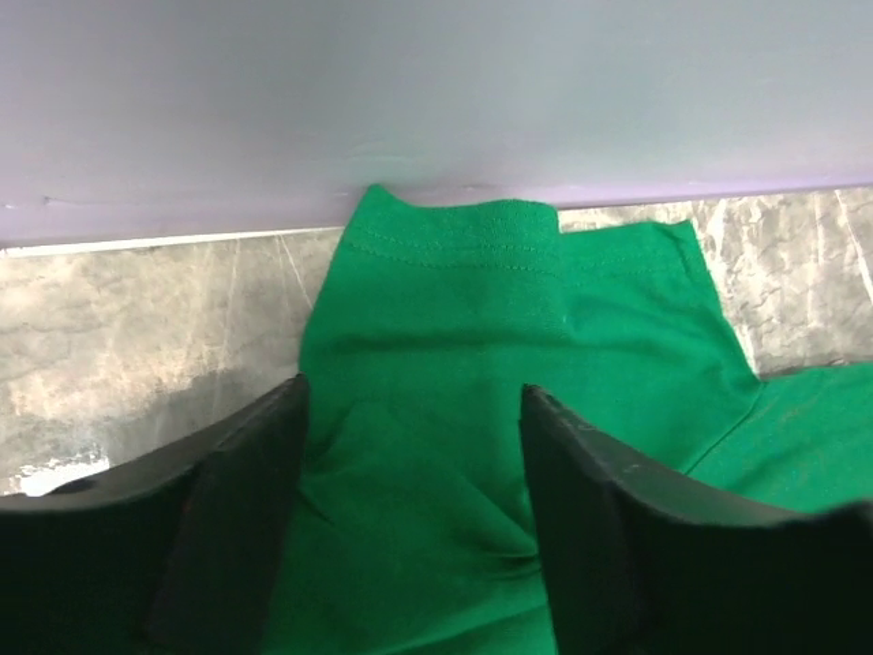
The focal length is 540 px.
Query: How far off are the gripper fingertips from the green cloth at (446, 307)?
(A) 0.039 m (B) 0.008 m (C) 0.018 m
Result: A
